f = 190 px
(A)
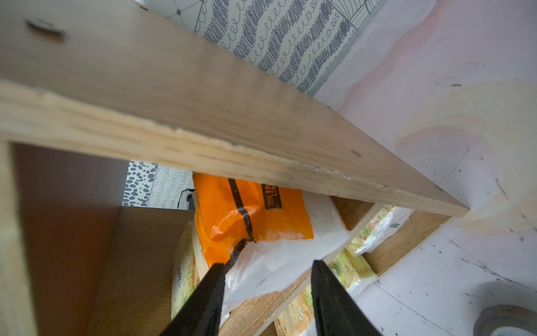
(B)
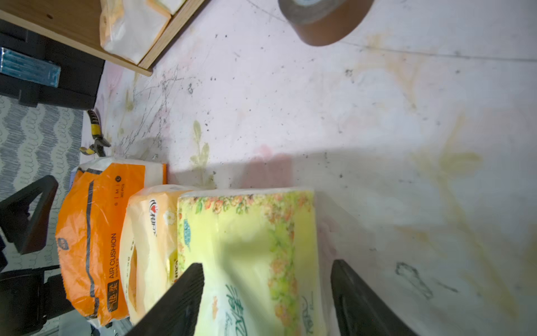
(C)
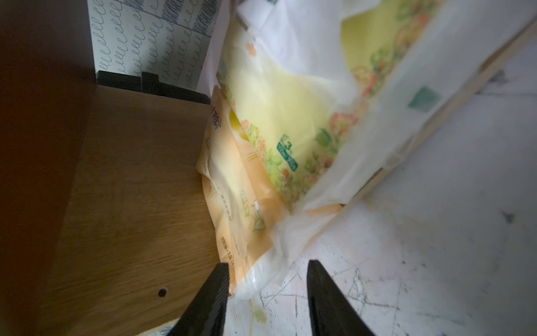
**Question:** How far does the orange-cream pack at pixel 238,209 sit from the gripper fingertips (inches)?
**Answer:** 1.6 inches

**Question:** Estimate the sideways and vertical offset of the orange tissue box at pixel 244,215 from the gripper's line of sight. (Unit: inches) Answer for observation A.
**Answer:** 0.5 inches to the left, 0.6 inches up

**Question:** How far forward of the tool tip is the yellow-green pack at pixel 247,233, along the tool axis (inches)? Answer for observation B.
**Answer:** 0.3 inches

